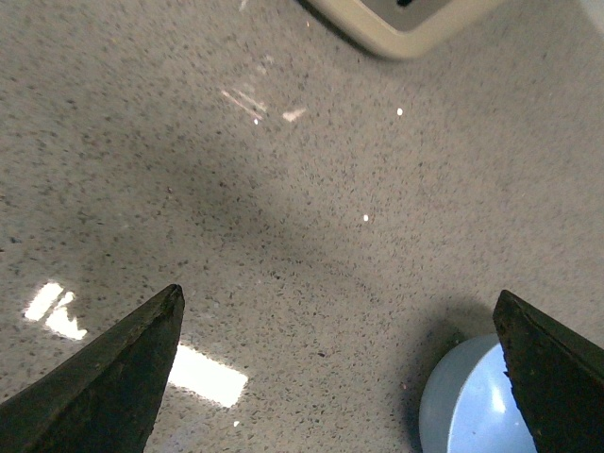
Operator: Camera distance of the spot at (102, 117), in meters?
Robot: 0.204 meters
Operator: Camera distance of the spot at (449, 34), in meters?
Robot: 0.240 meters
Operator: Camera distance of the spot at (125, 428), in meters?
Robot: 0.075 meters
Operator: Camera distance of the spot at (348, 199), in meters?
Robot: 0.269 meters
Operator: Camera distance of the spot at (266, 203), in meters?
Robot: 0.242 meters
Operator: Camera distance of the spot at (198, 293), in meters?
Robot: 0.220 meters
